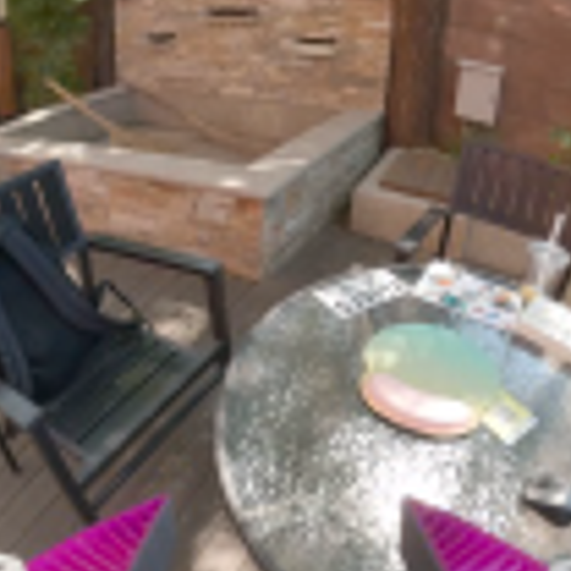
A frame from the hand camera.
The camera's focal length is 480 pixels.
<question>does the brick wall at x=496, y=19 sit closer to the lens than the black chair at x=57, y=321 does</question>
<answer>no</answer>
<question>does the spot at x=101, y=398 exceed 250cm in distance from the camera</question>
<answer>no</answer>
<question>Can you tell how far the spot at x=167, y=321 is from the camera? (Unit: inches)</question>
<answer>around 78.5in</answer>
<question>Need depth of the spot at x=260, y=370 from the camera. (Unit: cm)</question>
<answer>around 71.8cm</answer>
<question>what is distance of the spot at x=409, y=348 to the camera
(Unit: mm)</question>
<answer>around 765mm</answer>
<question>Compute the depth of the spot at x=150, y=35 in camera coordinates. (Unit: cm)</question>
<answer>around 380.6cm</answer>
